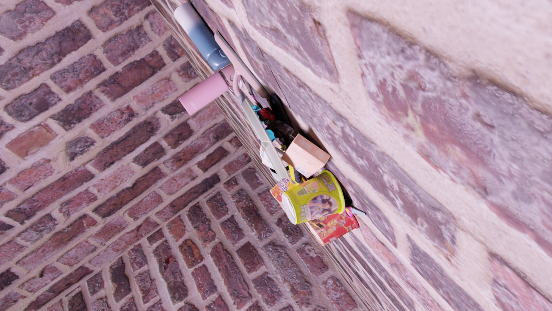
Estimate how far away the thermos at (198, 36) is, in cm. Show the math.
Edge pixels: (179, 5), (224, 67)
True size across the view ≈ 22.9 cm
Size in pixels = sqrt((224 - 179)^2 + (67 - 5)^2) = 77 px
Focal length ≈ 400 px
Distance = focal length * true size / size in pixels = 400 * 22.9 / 77 = 119.0 cm
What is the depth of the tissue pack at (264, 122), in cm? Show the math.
Edge pixels: (253, 105), (274, 140)
True size across the view ≈ 13.4 cm
Size in pixels = sqrt((274 - 253)^2 + (140 - 105)^2) = 41 px
Distance = focal length * true size / size in pixels = 400 * 13.4 / 41 = 130.7 cm
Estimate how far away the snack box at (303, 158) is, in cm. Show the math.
Edge pixels: (289, 145), (322, 168)
True size across the view ≈ 9.0 cm
Size in pixels = sqrt((322 - 289)^2 + (168 - 145)^2) = 40 px
Distance = focal length * true size / size in pixels = 400 * 9.0 / 40 = 90.0 cm
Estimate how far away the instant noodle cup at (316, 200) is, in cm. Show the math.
Edge pixels: (287, 216), (340, 187)
True size across the view ≈ 14.5 cm
Size in pixels = sqrt((340 - 287)^2 + (216 - 187)^2) = 60 px
Distance = focal length * true size / size in pixels = 400 * 14.5 / 60 = 96.7 cm
